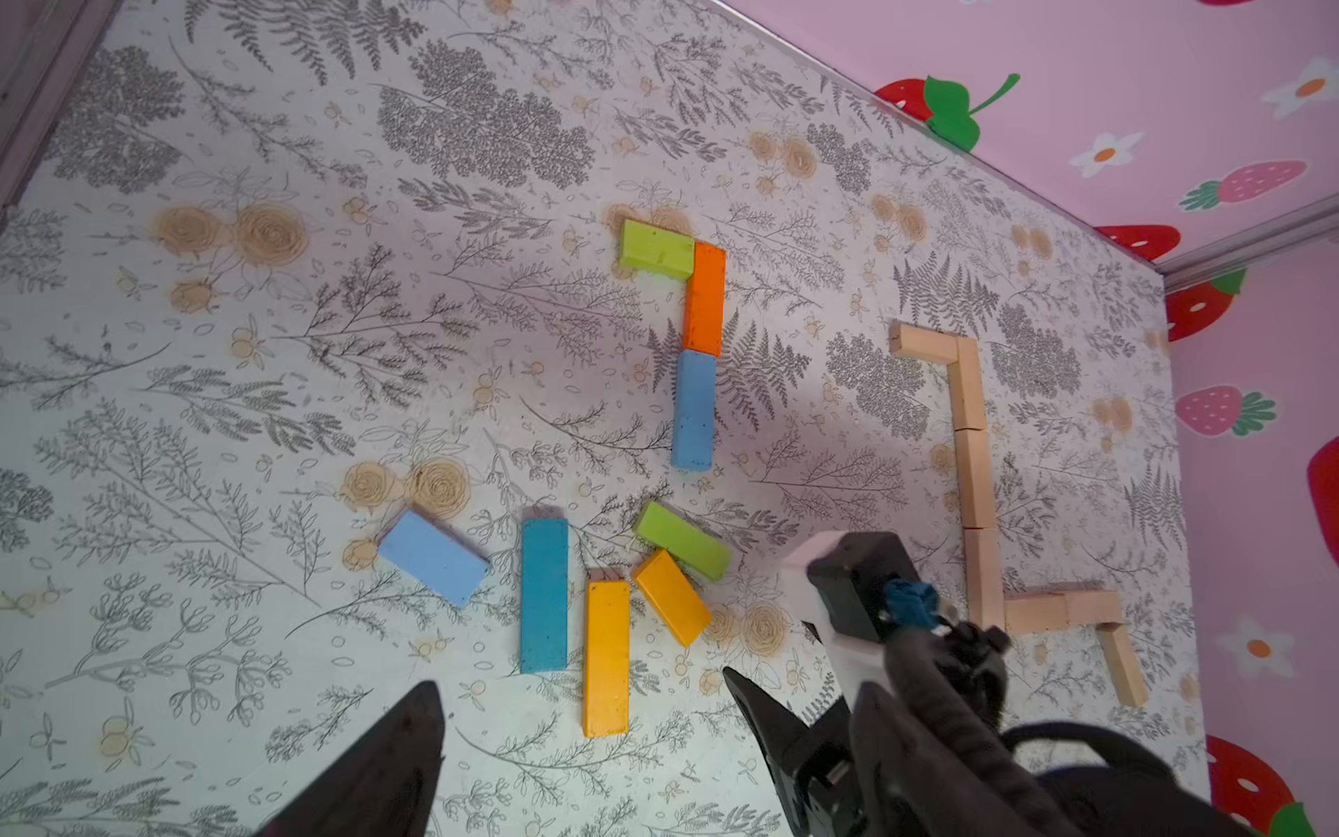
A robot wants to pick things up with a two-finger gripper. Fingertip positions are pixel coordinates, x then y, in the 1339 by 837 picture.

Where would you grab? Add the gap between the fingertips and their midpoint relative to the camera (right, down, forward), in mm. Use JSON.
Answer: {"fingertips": [[665, 348], [726, 362]], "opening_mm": 55, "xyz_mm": [36, -60, 378]}

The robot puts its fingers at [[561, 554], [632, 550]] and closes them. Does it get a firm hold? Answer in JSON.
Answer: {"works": false, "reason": "misses"}

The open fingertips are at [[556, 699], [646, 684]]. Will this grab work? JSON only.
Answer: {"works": true}

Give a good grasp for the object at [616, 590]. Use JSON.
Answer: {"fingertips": [[570, 687], [633, 677]]}

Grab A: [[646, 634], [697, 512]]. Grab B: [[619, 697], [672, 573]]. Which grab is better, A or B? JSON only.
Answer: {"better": "A", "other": "finger_hits_object"}

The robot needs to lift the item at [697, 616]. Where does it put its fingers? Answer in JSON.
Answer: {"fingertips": [[654, 640], [681, 506]]}

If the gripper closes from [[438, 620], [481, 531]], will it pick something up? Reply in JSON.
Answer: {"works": true}

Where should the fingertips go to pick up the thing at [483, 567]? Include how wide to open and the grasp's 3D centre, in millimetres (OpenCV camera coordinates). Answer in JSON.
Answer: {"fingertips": [[409, 597], [462, 521]], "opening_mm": 50, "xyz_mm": [-134, 72, 292]}

